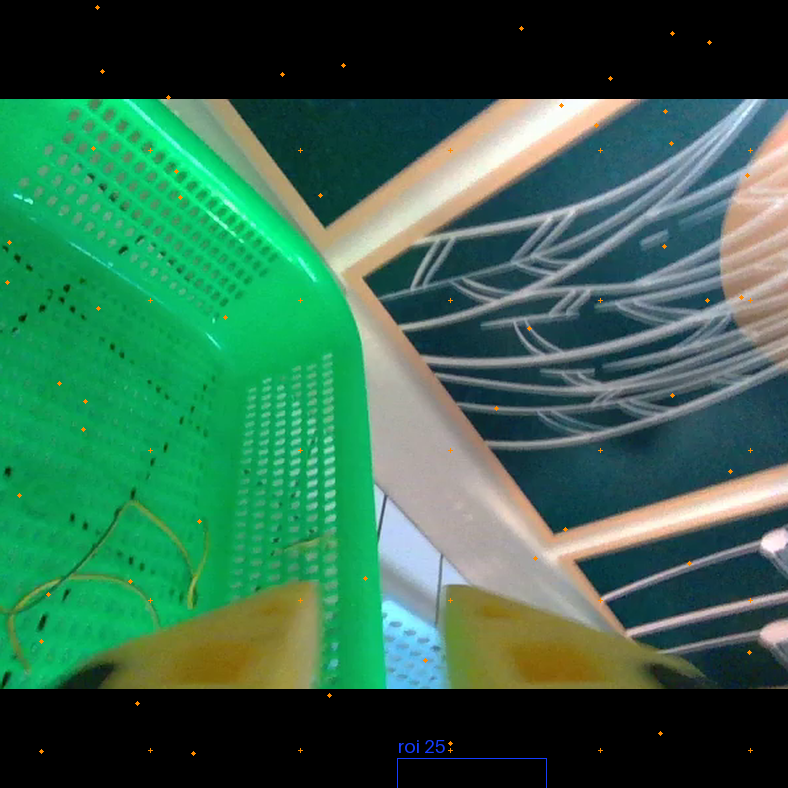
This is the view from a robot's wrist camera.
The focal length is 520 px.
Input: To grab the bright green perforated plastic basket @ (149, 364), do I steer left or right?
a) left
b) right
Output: a
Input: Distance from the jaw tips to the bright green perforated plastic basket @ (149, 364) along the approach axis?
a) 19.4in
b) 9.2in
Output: b
